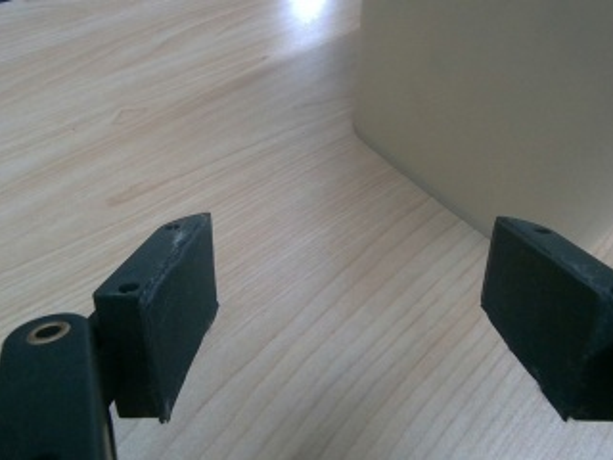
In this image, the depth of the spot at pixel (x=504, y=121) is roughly 6.1 in.
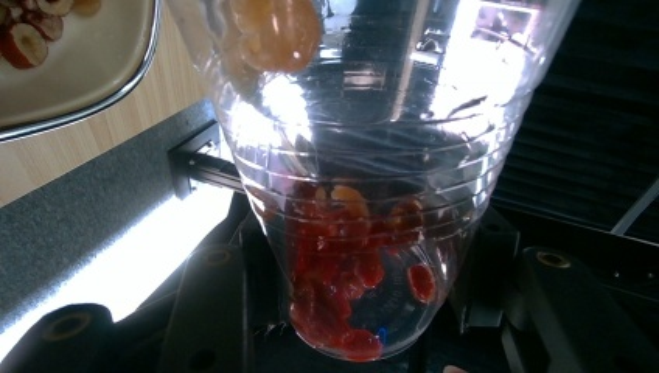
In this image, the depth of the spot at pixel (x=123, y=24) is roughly 5.2 in.
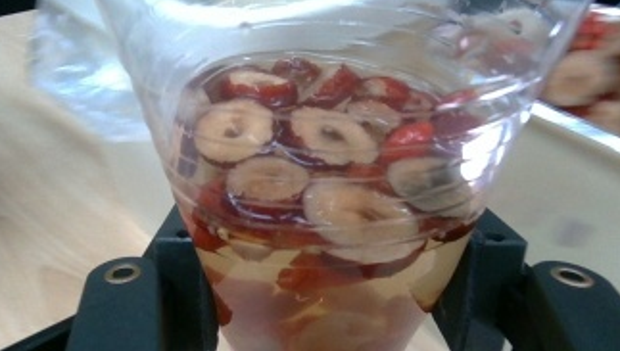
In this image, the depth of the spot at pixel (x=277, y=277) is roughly 2.6 in.
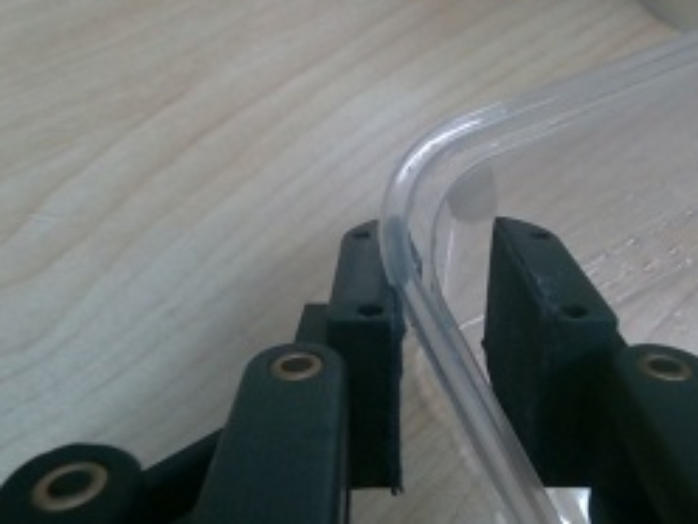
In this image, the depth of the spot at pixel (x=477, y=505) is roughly 5.0 in.
